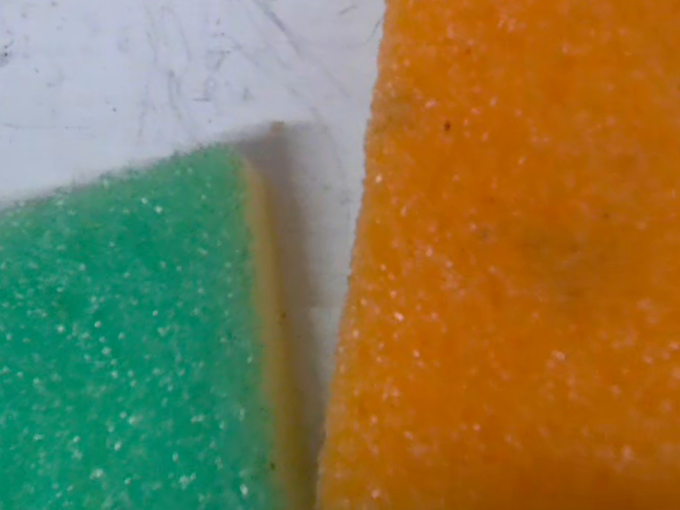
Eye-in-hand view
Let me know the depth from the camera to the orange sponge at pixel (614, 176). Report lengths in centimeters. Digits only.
9.7
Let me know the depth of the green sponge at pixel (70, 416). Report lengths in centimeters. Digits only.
11.4
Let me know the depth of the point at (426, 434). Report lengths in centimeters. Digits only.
9.6
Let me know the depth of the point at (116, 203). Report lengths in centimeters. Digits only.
12.1
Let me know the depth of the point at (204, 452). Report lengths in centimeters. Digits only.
10.7
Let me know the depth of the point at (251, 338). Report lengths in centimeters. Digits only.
11.1
